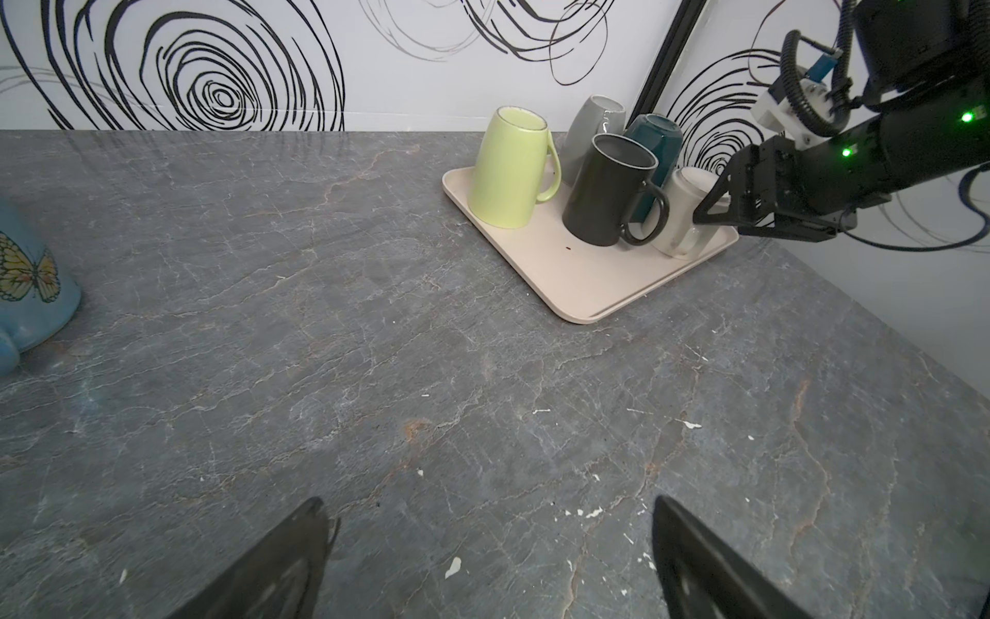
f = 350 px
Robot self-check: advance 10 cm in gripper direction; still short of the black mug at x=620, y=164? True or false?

True

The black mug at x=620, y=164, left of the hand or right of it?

right

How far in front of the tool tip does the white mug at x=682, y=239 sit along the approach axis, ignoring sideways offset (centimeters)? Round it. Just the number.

36

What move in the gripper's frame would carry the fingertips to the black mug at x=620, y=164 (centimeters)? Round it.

14 right; 5 up; 34 forward

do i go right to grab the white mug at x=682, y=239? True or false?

True

